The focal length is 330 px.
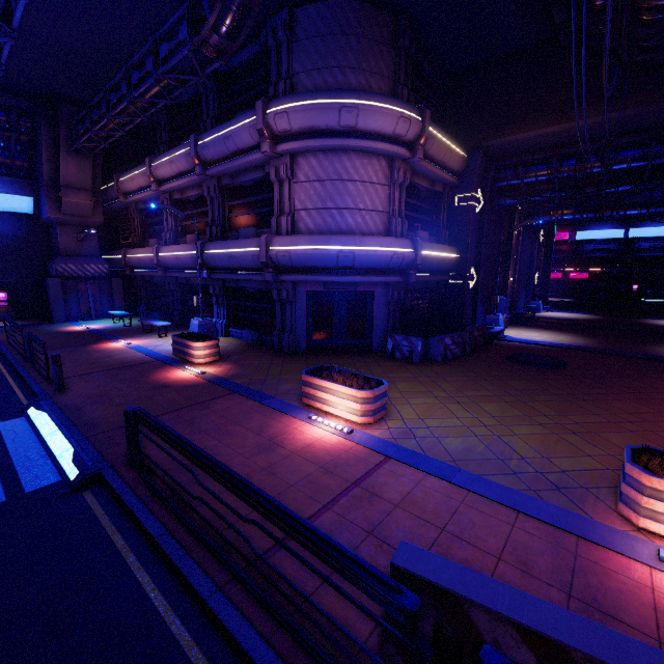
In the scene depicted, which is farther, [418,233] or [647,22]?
[418,233]

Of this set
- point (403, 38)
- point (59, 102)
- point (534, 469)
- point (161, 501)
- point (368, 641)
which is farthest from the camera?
point (59, 102)

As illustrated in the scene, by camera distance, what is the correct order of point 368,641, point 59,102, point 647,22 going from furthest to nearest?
point 59,102 → point 647,22 → point 368,641

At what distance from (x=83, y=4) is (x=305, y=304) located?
13.3 m

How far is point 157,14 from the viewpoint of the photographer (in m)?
12.3

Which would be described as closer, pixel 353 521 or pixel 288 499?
pixel 353 521

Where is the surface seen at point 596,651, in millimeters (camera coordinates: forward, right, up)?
(2260, 1797, -2171)

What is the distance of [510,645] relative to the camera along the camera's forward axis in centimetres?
249

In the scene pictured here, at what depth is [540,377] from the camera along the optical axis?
36.3 feet

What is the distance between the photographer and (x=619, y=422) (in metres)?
7.73

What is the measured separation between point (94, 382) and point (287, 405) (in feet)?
20.6

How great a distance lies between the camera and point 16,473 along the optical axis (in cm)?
589

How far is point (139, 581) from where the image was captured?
3889 millimetres

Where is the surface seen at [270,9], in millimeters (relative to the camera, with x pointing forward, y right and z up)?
(12039, -2239, 11682)

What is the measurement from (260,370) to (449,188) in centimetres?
1308

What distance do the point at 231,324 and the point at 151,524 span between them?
1313 centimetres

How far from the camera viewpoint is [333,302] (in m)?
13.8

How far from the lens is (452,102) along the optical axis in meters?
15.9

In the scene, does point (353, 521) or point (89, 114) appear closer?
point (353, 521)

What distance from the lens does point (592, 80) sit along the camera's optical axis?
1266 centimetres

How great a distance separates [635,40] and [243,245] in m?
14.9

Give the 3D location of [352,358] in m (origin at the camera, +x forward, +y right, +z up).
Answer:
(13.16, 0.80, -1.05)

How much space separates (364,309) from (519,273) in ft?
65.2
